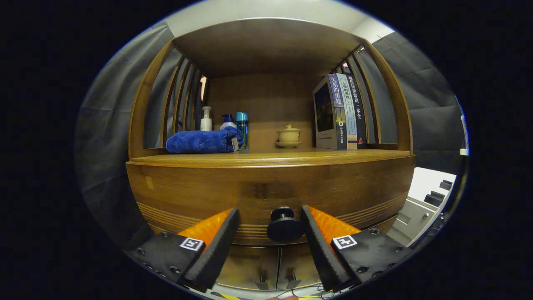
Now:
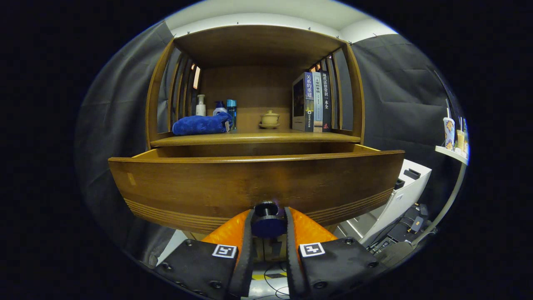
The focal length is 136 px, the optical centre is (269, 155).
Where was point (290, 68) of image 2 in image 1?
[307, 74]
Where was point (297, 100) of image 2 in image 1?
[322, 110]
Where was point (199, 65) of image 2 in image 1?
[204, 73]
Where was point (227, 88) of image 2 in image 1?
[237, 100]
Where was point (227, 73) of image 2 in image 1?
[236, 83]
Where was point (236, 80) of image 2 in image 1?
[247, 91]
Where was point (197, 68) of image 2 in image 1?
[203, 77]
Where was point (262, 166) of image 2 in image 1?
moved
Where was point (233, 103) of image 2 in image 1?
[244, 117]
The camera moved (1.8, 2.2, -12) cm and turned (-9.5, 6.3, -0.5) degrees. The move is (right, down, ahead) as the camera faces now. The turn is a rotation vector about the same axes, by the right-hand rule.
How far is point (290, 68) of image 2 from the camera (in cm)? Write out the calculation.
In image 1: (307, 74)
Lens distortion: too large to triangulate
Depth: about 58.6 cm
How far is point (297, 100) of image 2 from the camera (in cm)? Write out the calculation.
In image 1: (322, 110)
Lens distortion: too large to triangulate
Depth: about 51.0 cm
